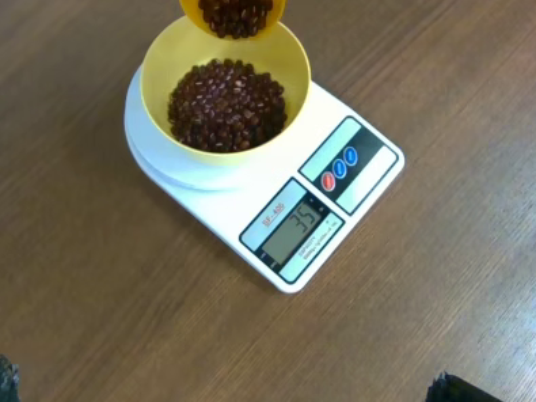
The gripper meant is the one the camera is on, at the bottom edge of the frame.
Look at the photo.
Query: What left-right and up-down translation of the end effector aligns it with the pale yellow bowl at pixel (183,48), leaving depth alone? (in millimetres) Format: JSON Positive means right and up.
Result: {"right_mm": -35, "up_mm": 56}
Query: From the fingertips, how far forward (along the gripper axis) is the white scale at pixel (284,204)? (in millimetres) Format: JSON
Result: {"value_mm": 254}
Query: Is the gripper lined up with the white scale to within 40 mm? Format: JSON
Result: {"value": false}
